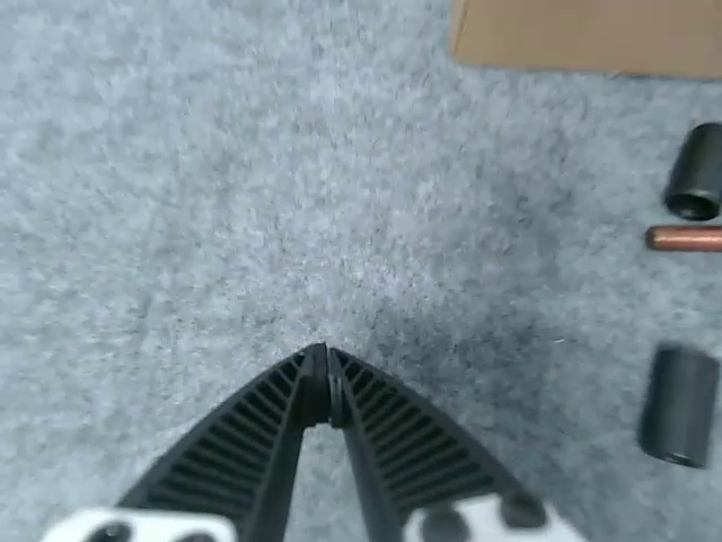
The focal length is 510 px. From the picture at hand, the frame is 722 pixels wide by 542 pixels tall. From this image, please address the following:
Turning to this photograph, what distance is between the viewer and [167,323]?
0.179 m

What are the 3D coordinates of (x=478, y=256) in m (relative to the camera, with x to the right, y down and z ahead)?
(0.044, -0.005, 0.188)

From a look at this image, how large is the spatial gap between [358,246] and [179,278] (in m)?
0.065

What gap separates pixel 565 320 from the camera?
181 millimetres

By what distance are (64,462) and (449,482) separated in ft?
0.452

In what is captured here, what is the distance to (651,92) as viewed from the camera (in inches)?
8.33

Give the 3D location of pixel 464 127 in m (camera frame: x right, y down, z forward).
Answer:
(0.042, -0.058, 0.205)

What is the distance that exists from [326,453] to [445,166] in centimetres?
11.4

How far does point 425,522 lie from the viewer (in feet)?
0.250

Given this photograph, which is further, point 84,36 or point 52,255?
point 84,36

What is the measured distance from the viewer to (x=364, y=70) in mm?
213

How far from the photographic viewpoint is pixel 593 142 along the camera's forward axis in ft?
0.668

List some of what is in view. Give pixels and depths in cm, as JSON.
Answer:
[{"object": "box wall", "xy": [587, 33], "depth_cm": 19.3}]

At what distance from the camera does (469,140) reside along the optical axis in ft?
0.666

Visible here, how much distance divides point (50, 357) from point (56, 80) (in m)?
0.115

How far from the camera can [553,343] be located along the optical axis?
178 millimetres

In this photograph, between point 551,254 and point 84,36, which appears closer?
point 551,254

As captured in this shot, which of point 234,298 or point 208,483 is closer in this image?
point 208,483
